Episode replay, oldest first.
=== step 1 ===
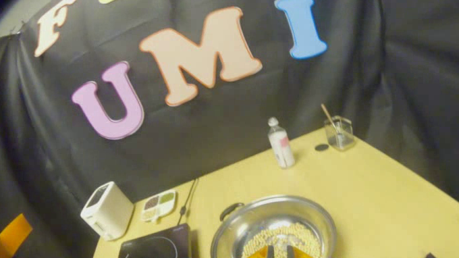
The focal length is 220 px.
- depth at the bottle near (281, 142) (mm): 692
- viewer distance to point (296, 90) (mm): 857
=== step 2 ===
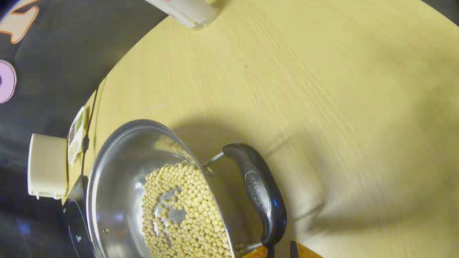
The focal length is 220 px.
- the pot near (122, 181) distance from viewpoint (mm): 288
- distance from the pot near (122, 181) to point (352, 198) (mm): 300
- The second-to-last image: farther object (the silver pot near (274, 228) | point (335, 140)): point (335, 140)
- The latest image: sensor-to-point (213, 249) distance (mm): 207
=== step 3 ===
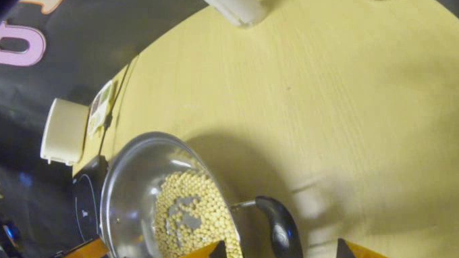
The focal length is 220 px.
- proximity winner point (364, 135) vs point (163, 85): point (364, 135)
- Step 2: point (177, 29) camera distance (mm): 407
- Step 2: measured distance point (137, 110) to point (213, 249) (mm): 299
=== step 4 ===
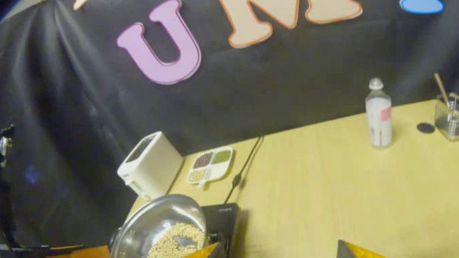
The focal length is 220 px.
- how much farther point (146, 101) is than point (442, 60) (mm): 378
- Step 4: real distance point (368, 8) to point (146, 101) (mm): 808
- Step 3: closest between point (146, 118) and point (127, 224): point (127, 224)
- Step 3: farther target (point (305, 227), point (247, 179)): point (247, 179)
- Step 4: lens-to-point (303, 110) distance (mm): 668
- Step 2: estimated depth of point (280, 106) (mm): 217
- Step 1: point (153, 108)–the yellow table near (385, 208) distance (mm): 811
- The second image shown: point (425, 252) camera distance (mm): 93
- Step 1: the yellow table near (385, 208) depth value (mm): 389
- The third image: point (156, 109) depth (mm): 394
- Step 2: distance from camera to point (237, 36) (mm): 292
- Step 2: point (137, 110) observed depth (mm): 380
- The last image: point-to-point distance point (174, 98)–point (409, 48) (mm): 792
